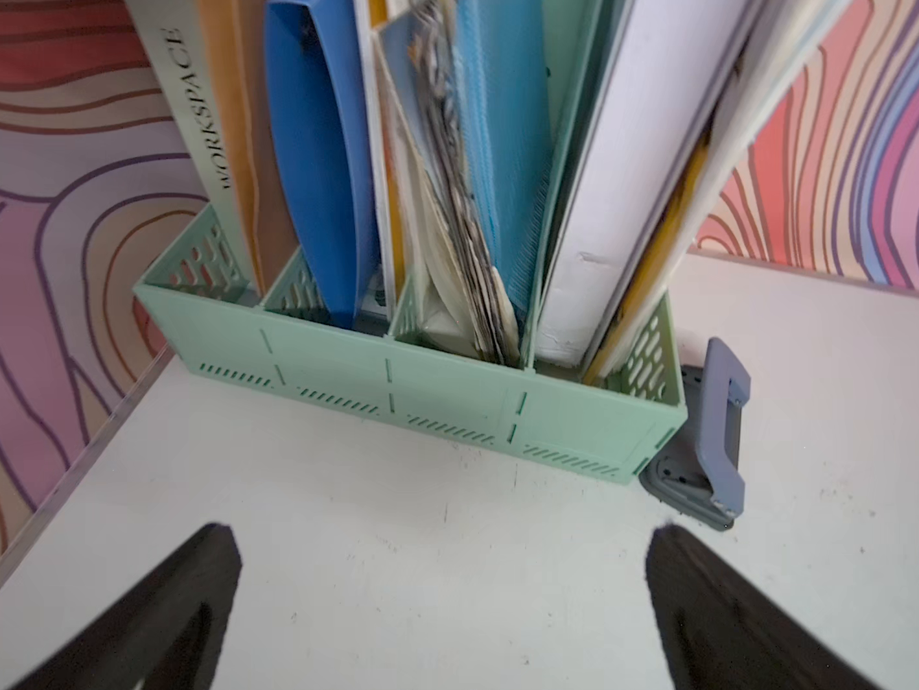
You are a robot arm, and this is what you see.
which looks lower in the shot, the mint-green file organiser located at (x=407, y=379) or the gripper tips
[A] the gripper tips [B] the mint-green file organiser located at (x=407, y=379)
A
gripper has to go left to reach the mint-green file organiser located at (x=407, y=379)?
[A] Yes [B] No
A
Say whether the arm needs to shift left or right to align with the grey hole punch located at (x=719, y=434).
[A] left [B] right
B
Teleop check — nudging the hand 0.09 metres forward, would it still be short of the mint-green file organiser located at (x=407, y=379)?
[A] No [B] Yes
B
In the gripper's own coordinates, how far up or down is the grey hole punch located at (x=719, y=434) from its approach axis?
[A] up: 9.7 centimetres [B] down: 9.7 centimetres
B
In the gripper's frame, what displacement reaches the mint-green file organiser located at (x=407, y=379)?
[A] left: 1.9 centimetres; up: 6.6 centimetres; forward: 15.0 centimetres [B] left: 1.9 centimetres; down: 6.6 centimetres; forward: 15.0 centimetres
B
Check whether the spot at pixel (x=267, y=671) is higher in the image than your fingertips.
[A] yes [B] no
B
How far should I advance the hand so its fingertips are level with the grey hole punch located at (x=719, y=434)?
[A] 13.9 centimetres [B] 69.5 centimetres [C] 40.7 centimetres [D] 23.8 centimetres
A
